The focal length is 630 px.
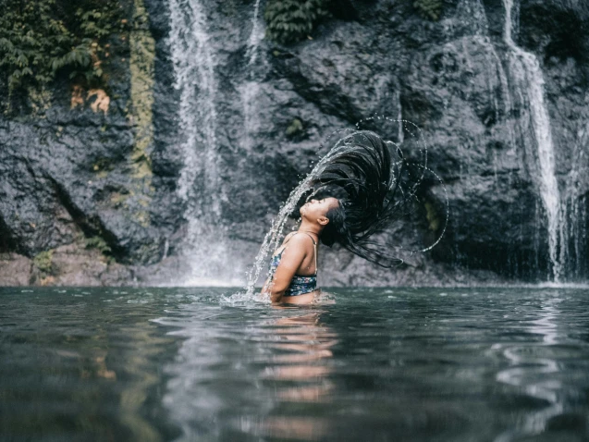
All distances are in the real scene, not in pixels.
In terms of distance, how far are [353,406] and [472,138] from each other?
12.7 metres

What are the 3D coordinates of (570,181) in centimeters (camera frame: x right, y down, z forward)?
(623, -89, 1405)

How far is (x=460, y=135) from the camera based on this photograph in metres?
14.1

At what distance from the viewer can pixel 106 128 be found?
14.8 m

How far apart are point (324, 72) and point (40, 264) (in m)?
7.59

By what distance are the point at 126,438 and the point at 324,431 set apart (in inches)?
23.4

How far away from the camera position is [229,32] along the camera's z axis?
15.4m

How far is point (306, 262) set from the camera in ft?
21.1

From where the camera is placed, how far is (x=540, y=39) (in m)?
14.7

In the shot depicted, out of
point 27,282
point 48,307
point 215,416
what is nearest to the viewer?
point 215,416

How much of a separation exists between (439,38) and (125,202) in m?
8.20

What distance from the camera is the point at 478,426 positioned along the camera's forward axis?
6.53 feet

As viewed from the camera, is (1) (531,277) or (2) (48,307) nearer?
(2) (48,307)

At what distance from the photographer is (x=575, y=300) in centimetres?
746

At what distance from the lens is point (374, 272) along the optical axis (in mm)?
14092

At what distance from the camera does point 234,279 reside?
14093mm

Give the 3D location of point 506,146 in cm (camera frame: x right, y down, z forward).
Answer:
(475, -167, 1400)

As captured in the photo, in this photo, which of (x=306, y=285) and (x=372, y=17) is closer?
(x=306, y=285)

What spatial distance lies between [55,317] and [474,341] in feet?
11.4

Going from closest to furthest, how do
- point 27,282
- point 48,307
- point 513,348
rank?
point 513,348
point 48,307
point 27,282

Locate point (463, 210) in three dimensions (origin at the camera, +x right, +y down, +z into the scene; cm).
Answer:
(379, -24, 1400)

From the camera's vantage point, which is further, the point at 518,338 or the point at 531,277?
the point at 531,277

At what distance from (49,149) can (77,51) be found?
235cm
